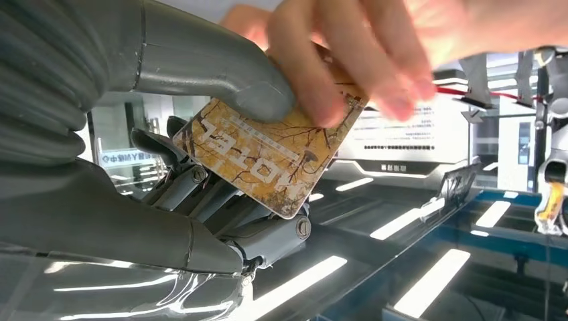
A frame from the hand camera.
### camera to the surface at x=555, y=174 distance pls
The camera is 1.25m from the surface at x=555, y=174.

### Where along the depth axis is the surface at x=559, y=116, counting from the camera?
The depth is 1.20m.

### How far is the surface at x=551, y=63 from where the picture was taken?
It's about 1.22m away.

